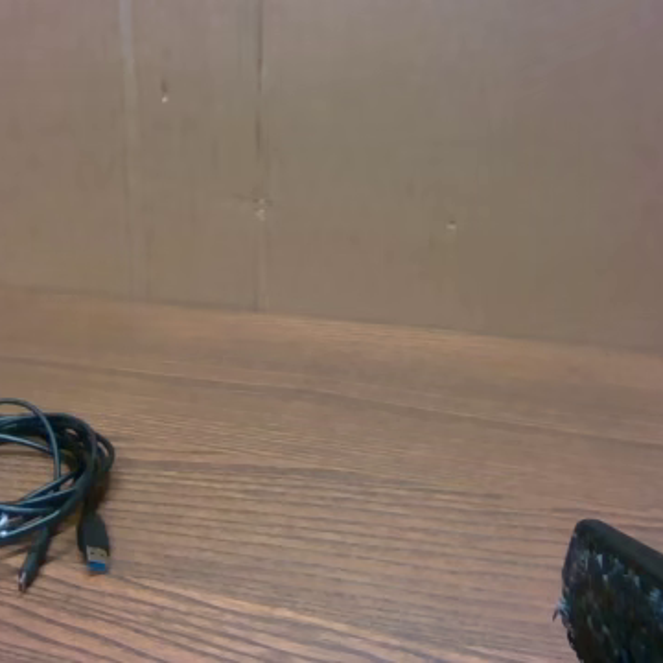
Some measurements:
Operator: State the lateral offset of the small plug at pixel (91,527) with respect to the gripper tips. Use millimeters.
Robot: Roughly 109 millimeters to the left.
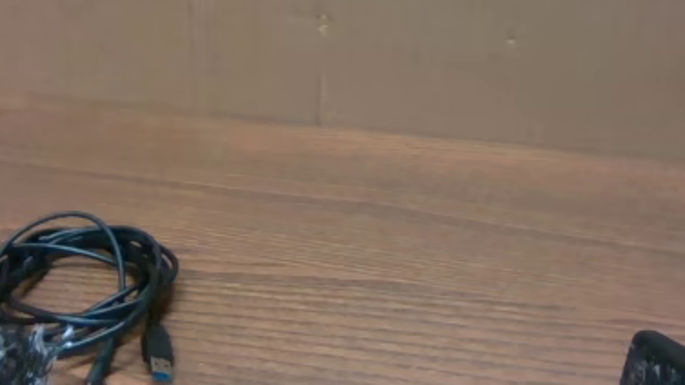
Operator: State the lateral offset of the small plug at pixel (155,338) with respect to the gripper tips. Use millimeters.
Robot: Roughly 109 millimeters to the left.
